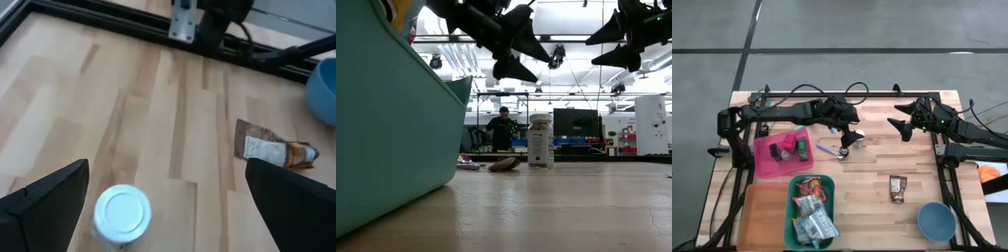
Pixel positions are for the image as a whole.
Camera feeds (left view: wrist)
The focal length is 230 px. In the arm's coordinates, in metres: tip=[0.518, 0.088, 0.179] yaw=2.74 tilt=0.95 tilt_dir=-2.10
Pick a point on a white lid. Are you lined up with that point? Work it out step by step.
White lid: pixel (122, 209)
Going straight down, the gripper lands at: (141, 211)
Offset right in the image ≈ -0.014 m
Offset up in the image ≈ 0.000 m
Image right, in the arm's axes = (cos(yaw), sin(yaw)) = (cos(2.74), sin(2.74)) = (-0.920, 0.391)
Image up, in the arm's axes = (-sin(yaw), cos(yaw)) = (-0.391, -0.920)
Move = offset right · image right + offset up · image up = -0.014 · (-0.920, 0.391) + 0.000 · (-0.391, -0.920) = (0.013, -0.005) m
Target = tip + move = (0.518, 0.088) + (0.013, -0.005) = (0.531, 0.083) m
Distance to move = √(0.013² + (-0.005)²) = 0.014 m
Lined up (within 0.02 m)? 0.014 < 0.02, so yes
